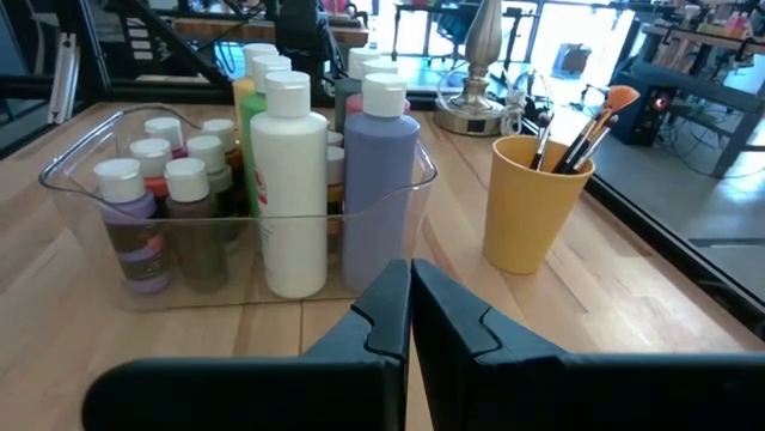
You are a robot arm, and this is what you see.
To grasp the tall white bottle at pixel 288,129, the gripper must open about 4.4 cm.
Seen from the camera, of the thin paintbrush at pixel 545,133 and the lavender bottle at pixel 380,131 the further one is the thin paintbrush.
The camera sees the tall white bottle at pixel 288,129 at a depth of 22.9 cm.
